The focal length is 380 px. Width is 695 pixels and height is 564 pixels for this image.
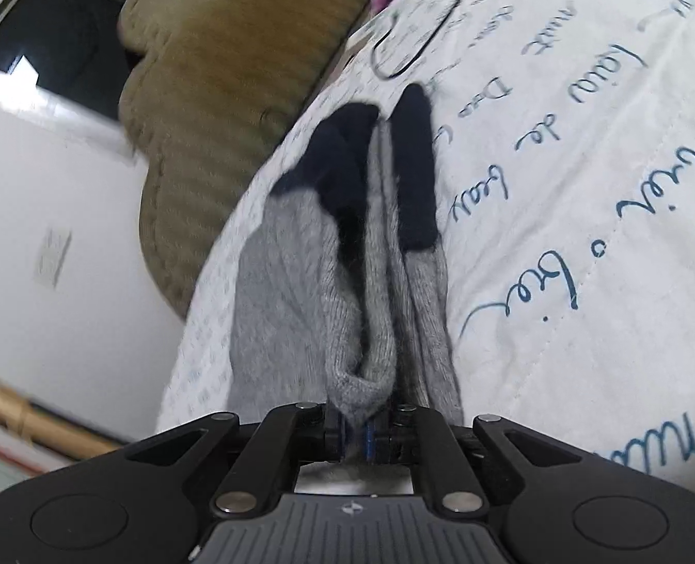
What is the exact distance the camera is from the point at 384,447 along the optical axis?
94mm

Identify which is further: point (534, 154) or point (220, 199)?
point (220, 199)

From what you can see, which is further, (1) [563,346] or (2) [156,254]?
(2) [156,254]

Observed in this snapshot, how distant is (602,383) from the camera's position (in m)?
0.084

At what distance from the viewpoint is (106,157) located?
0.983m

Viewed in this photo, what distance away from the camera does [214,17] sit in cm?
99.3

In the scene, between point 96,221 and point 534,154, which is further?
point 96,221

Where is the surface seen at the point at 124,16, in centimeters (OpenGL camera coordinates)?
(-73.9, 89.8, -88.6)

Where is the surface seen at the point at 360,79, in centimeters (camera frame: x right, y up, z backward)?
(1.7, 26.7, -45.6)

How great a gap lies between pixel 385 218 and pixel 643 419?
0.477ft

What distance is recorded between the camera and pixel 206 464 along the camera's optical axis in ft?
0.222

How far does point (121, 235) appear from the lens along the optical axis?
3.338ft

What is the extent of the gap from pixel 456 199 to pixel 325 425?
0.126 metres

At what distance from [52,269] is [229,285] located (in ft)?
2.631

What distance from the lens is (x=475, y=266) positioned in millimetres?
148

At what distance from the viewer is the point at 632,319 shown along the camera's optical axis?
8.2 cm

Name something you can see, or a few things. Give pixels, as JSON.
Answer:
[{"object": "grey garment", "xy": [356, 306]}]

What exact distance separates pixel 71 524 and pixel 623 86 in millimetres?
199
